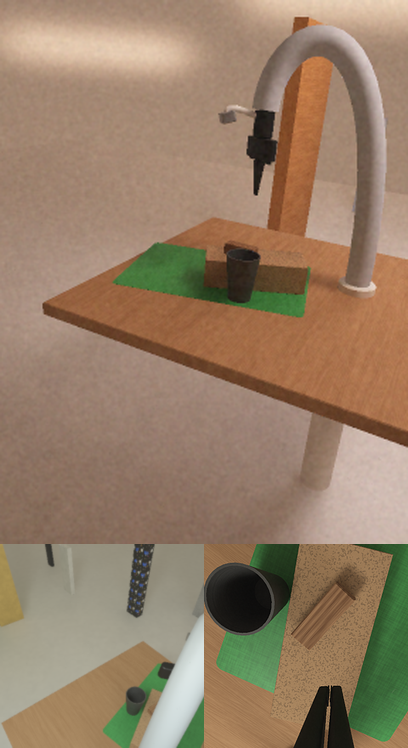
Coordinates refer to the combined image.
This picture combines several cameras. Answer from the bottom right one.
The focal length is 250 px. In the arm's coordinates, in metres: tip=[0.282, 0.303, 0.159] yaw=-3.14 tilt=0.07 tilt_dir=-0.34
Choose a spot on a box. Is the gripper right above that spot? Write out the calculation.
Box: pixel (343, 637)
Spot straight below the gripper: (342, 636)
Offset right in the picture ≈ 0.002 m
Offset up in the picture ≈ -0.001 m
Picture right, in the arm's axes = (cos(yaw), sin(yaw)) = (cos(-3.14), sin(-3.14)) = (-1.000, -0.002)
Picture up, in the arm's axes = (-sin(yaw), cos(yaw)) = (0.002, -1.000)
Move = offset right × picture right + offset up × picture up = 0.002 × (-1.000, -0.002) + (-0.001) × (0.002, -1.000) = (-0.002, 0.001) m
Target = tip + move = (0.282, 0.303) + (-0.002, 0.001) = (0.280, 0.304) m
Distance to move = √((-0.002)² + 0.001²) = 0.002 m
Lined up (within 0.02 m)? 0.002 < 0.02, so yes
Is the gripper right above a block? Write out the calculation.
Block: pixel (323, 616)
Spot straight below the gripper: (342, 636)
Offset right in the picture ≈ -0.017 m
Offset up in the picture ≈ 0.030 m
Picture right, in the arm's axes = (cos(yaw), sin(yaw)) = (cos(-3.14), sin(-3.14)) = (-1.000, -0.002)
Picture up, in the arm's axes = (-sin(yaw), cos(yaw)) = (0.002, -1.000)
Move = offset right × picture right + offset up × picture up = -0.017 × (-1.000, -0.002) + 0.030 × (0.002, -1.000) = (0.017, -0.030) m
Target = tip + move = (0.282, 0.303) + (0.017, -0.030) = (0.299, 0.273) m
Distance to move = √(0.017² + (-0.030)²) = 0.034 m
Lined up (within 0.02 m)? 0.034 ≥ 0.02, so no
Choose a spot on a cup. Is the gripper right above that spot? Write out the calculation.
Cup: pixel (243, 597)
Spot straight below the gripper: (342, 636)
Offset right in the picture ≈ -0.131 m
Offset up in the picture ≈ 0.047 m
Picture right, in the arm's axes = (cos(yaw), sin(yaw)) = (cos(-3.14), sin(-3.14)) = (-1.000, -0.002)
Picture up, in the arm's axes = (-sin(yaw), cos(yaw)) = (0.002, -1.000)
Move = offset right × picture right + offset up × picture up = -0.131 × (-1.000, -0.002) + 0.047 × (0.002, -1.000) = (0.131, -0.047) m
Target = tip + move = (0.282, 0.303) + (0.131, -0.047) = (0.413, 0.256) m
Distance to move = √(0.131² + (-0.047)²) = 0.139 m
Lined up (within 0.02 m)? 0.139 ≥ 0.02, so no
